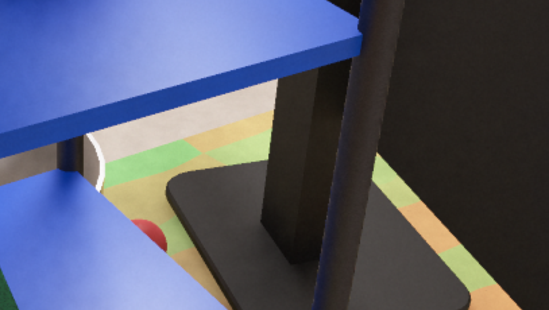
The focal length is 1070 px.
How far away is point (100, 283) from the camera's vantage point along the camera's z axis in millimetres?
482

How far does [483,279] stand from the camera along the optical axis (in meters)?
0.80

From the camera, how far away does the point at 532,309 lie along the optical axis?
556 millimetres

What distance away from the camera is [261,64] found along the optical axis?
0.32 m

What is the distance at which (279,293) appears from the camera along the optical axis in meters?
0.74

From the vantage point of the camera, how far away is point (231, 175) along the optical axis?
0.86m

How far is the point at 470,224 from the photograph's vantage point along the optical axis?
599 mm

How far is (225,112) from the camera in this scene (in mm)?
2727

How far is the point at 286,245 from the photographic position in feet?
2.54
